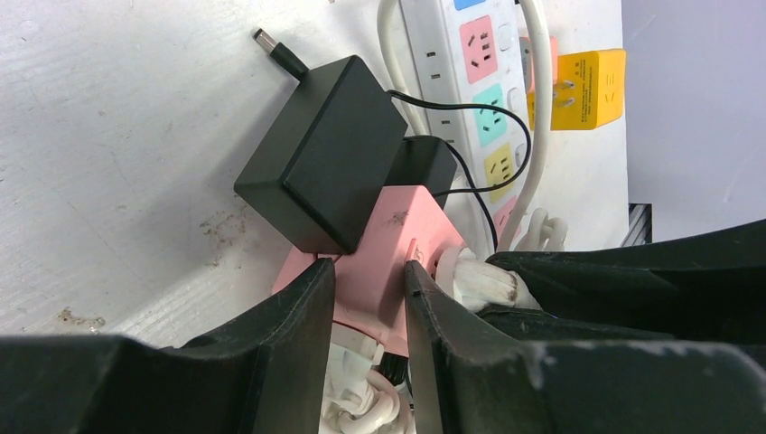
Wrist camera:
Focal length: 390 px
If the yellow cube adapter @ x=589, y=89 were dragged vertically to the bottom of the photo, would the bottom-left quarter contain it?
no
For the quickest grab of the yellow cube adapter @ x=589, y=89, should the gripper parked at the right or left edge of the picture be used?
right
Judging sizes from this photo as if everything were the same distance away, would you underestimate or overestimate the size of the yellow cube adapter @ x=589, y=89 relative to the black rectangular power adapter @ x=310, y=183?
underestimate
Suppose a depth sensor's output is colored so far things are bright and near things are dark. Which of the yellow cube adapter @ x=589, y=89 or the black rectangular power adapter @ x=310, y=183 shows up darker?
the black rectangular power adapter
